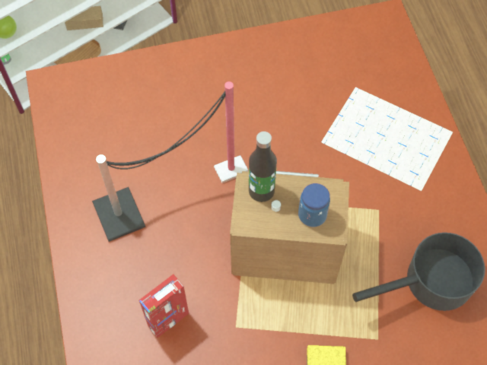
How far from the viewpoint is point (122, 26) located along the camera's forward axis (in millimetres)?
3096

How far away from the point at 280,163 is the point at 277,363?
1.776 feet

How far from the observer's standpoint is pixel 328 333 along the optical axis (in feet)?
6.14

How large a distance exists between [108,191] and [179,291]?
324 millimetres

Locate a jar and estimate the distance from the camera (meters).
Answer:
(313, 204), 1.655 meters

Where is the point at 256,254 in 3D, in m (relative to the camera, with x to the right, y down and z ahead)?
(0.029, 0.167, 1.810)

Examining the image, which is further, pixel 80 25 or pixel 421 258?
pixel 80 25

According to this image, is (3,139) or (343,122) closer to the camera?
(343,122)

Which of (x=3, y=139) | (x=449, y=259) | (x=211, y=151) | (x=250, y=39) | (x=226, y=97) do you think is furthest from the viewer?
(x=3, y=139)

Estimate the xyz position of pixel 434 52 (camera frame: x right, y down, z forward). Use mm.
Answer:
(756, -515, 3072)

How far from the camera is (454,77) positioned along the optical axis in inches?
118.68

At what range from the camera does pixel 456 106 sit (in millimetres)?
2951

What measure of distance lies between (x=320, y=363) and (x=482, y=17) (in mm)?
1901

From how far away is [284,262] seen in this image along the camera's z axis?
1839 mm

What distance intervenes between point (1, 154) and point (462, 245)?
172.6 cm

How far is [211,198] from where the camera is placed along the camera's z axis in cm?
204.3

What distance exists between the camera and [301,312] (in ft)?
6.22

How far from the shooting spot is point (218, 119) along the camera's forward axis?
7.083 feet
